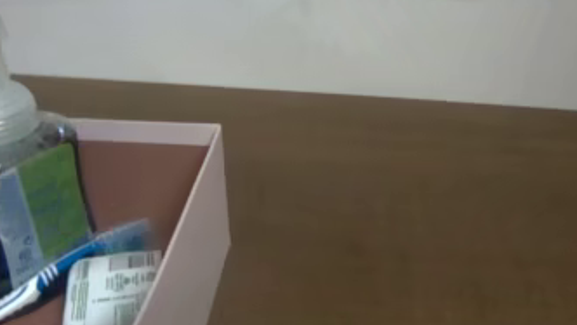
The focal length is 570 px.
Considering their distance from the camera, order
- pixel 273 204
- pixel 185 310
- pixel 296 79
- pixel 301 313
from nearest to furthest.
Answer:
1. pixel 185 310
2. pixel 301 313
3. pixel 273 204
4. pixel 296 79

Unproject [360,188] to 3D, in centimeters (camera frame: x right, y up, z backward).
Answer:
(6.0, -2.1, -46.0)

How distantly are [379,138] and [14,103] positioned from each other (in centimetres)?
32.9

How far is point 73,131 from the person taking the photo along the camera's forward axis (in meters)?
0.343

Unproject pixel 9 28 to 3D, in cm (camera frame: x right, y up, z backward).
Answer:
(-31.3, 15.1, -65.4)

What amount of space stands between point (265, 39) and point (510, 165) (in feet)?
0.953

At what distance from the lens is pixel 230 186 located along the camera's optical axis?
1.525 ft

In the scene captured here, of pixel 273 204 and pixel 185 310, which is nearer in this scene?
pixel 185 310

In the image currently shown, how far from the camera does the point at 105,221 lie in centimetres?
39.0

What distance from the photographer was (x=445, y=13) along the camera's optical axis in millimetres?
573

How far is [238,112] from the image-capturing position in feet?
1.933

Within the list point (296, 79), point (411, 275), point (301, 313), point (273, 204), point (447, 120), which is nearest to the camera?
point (301, 313)

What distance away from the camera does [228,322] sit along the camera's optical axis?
33.7 centimetres

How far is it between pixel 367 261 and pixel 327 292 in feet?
0.137

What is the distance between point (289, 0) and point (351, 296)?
35.0cm

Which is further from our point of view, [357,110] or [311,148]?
[357,110]

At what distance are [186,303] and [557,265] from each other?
251 millimetres

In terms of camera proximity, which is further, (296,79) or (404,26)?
(296,79)

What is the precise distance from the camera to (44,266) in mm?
338

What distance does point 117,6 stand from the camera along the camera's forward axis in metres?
0.622

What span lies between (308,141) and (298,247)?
0.515 feet

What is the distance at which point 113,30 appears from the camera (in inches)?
25.05

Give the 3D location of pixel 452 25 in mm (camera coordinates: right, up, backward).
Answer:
(173, 144, -578)
